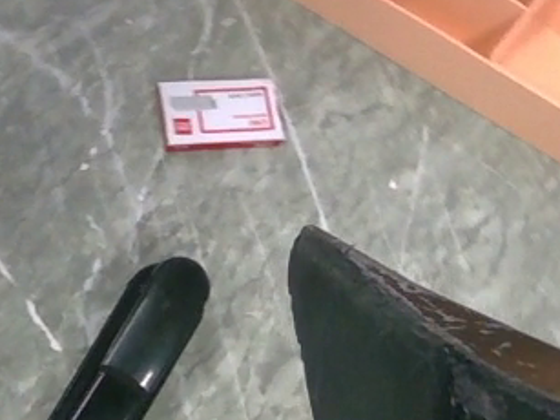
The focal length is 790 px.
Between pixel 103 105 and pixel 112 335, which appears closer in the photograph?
pixel 112 335

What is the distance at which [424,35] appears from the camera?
1.573ft

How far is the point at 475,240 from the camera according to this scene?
0.490 metres

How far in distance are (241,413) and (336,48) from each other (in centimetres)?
22.6

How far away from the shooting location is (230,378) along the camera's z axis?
417 mm

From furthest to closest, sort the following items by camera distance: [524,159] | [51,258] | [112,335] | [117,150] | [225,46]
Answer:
[524,159] → [225,46] → [117,150] → [51,258] → [112,335]

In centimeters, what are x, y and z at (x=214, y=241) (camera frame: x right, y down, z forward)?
(-3.7, 1.7, 43.6)

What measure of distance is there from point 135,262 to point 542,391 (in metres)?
0.348

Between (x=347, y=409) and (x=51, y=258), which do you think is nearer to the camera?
(x=347, y=409)

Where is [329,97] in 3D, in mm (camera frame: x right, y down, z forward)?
(27, -67, 488)

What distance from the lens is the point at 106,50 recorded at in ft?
1.471

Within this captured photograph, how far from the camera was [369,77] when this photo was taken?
50.1 centimetres

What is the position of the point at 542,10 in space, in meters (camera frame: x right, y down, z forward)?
(0.152, -0.120, 0.509)

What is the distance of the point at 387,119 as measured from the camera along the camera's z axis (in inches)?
19.53

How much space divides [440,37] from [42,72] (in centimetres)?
22.8

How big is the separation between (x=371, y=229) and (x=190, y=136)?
115 mm

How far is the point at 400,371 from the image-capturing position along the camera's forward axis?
0.342 feet

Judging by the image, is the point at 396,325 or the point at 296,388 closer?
the point at 396,325

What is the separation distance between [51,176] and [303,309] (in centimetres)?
30.0

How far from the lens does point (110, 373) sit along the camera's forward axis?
0.347 meters

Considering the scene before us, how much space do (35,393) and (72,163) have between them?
12.3 cm

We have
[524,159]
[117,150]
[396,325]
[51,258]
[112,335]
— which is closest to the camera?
[396,325]

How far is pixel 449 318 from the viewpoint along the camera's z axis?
0.353ft
